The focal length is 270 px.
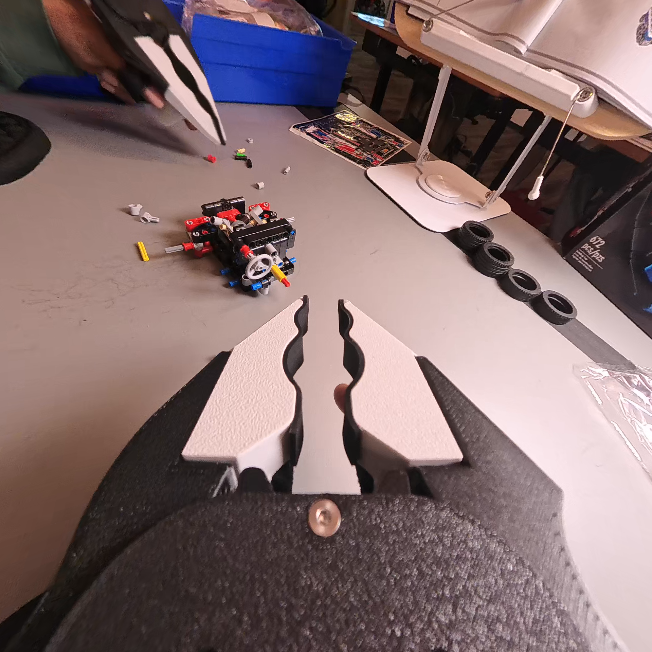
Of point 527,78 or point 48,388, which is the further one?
point 527,78

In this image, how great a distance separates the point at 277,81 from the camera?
484 millimetres

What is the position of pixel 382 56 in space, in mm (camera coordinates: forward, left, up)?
(1751, -364, 1727)

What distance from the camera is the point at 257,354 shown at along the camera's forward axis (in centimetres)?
9.4

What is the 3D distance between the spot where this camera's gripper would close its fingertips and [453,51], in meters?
0.376

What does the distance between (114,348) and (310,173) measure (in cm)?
33.8

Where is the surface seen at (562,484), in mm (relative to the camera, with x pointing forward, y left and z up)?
(206, -179, -120)

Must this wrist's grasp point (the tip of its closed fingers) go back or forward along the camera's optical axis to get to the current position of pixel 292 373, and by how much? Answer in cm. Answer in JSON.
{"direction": "back", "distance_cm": 4.8}

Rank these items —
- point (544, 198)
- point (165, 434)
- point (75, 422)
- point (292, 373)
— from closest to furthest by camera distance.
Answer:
point (165, 434)
point (292, 373)
point (75, 422)
point (544, 198)

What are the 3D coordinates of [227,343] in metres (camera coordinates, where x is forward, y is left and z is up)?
(0.215, 0.077, -0.014)

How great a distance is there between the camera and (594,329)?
325 millimetres

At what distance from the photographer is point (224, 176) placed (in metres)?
0.347

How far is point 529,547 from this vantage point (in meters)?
0.049

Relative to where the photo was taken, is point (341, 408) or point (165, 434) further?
point (341, 408)

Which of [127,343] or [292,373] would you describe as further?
[127,343]

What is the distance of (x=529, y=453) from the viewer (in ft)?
0.707

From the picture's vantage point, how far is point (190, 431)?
0.069m

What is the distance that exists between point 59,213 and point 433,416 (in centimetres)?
35.5

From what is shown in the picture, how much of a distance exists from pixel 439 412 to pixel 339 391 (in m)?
0.137

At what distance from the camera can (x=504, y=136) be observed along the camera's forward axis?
9.615 feet

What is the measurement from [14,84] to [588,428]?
2.174 feet

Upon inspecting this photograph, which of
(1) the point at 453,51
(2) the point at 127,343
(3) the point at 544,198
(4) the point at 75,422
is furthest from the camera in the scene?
(3) the point at 544,198

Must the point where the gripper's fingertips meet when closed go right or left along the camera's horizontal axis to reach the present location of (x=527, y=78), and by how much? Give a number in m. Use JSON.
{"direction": "right", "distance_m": 0.205}

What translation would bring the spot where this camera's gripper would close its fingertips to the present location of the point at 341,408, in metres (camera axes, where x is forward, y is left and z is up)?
(0.045, -0.011, -0.074)

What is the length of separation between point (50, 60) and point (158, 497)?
1.495ft

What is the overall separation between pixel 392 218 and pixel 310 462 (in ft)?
1.058

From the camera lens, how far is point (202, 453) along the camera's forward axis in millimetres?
64
